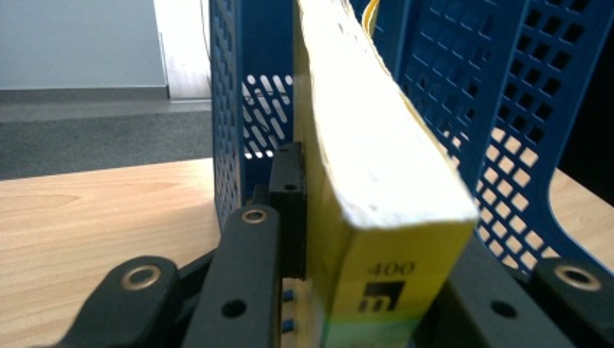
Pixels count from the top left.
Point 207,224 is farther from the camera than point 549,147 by 60 millimetres.
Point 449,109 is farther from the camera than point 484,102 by 34 millimetres.
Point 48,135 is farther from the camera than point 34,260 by 979 millimetres.
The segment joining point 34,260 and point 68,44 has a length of 1374 millimetres.
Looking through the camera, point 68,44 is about 1250 millimetres away.
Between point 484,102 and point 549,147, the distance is 93 millimetres.
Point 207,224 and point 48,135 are 1323 millimetres apart.
